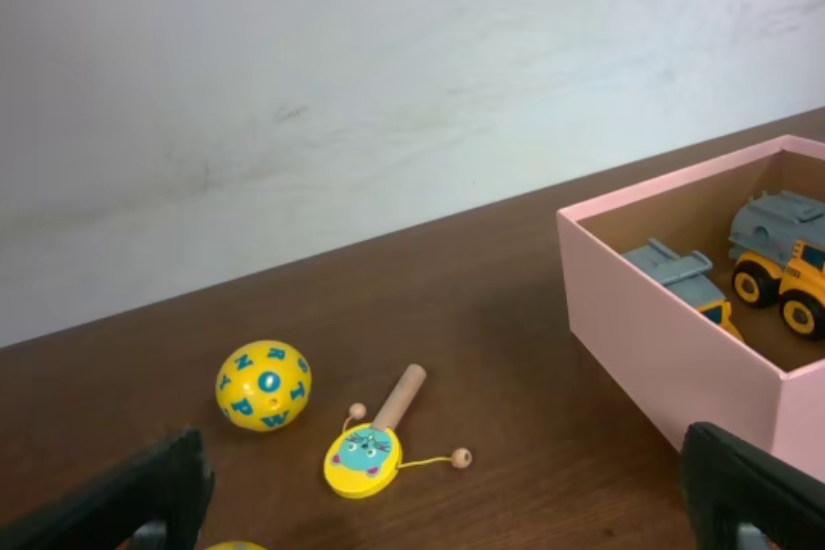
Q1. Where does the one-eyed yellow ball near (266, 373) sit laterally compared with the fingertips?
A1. 122 mm to the left

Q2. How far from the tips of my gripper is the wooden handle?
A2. roughly 255 mm

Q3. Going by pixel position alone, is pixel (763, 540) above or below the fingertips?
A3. below

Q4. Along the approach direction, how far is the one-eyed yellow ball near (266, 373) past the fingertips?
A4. roughly 198 mm

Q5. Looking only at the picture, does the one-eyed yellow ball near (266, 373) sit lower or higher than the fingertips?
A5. higher

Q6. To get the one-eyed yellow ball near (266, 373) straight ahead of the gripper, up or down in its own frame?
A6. down

